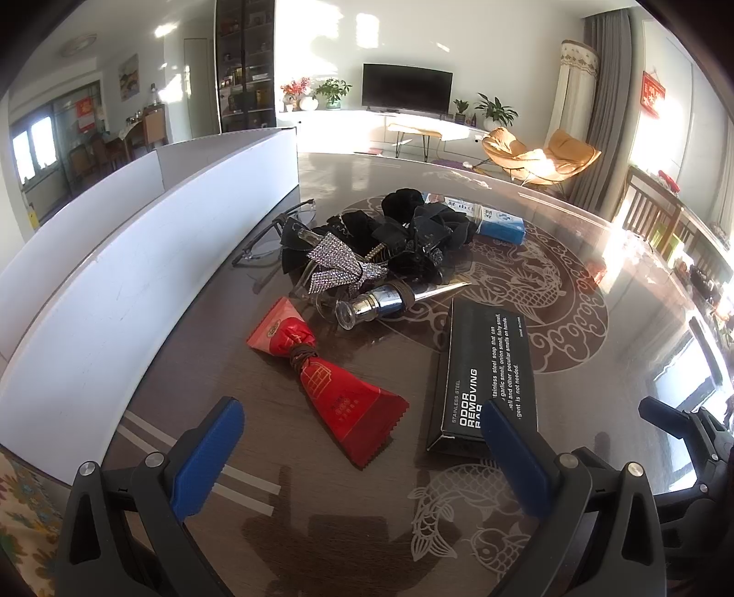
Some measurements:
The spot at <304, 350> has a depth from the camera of 17 cm.
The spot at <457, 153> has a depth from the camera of 232 cm.
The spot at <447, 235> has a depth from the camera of 22 cm.
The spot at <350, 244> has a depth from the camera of 25 cm.
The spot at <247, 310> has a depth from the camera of 22 cm.
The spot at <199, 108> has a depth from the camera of 290 cm.
